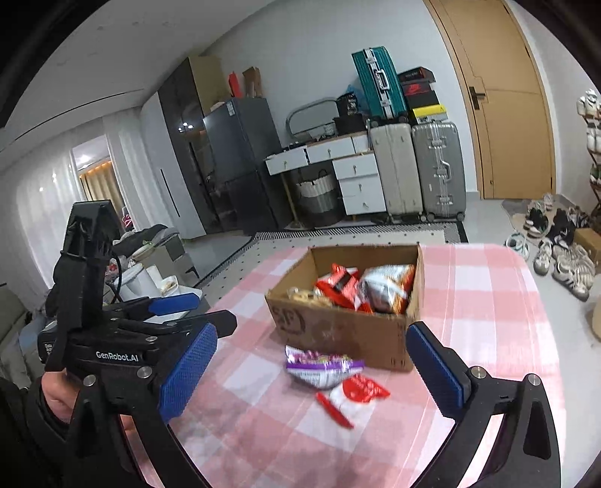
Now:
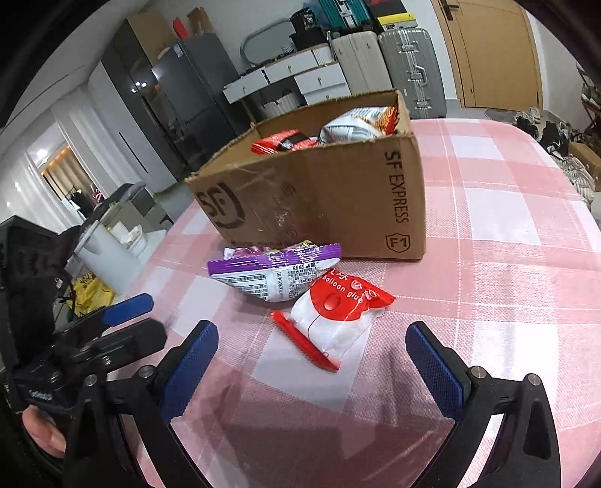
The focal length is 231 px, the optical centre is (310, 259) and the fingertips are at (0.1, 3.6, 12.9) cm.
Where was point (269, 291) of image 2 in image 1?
[320, 383]
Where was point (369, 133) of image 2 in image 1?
[393, 292]
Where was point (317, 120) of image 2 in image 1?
[360, 261]
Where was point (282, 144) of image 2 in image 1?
[336, 286]
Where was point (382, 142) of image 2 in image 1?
[397, 319]
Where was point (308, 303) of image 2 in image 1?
[341, 391]
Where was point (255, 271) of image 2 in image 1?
[314, 371]
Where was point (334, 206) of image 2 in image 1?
[364, 340]
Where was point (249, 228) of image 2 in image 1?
[306, 337]
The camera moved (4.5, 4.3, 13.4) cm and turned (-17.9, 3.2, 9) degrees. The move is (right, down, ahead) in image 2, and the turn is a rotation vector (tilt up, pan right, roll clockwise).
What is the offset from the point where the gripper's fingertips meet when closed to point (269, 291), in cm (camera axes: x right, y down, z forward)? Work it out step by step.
In image 1: (320, 383)
Lens distortion: too large to triangulate
Depth ≈ 17.5 cm
Right of the camera = (x - centre x) × depth / focal length = (269 - 310) × 17.5 / 231 = -3.1 cm
Down from the camera = (y - centre y) × depth / focal length = (291 - 259) × 17.5 / 231 = 2.4 cm
From the fingertips = (right, down, depth) - fingertips = (-3.1, 2.4, 17.5) - (0.1, 3.6, 12.9) = (-3.2, -1.2, 4.6) cm
Is that point where the fingertips would close? no
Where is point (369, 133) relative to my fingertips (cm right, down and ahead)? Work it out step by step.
In image 1: (393, 292)
Lens distortion: too large to triangulate
Depth ≈ 18.2 cm
Right of the camera ≈ 5.3 cm
Down from the camera ≈ -11.4 cm
From the fingertips = (right, down, depth) - fingertips = (5.3, -11.4, 18.2) - (0.1, 3.6, 12.9) = (5.2, -15.0, 5.3) cm
Is that point where the fingertips would close? no
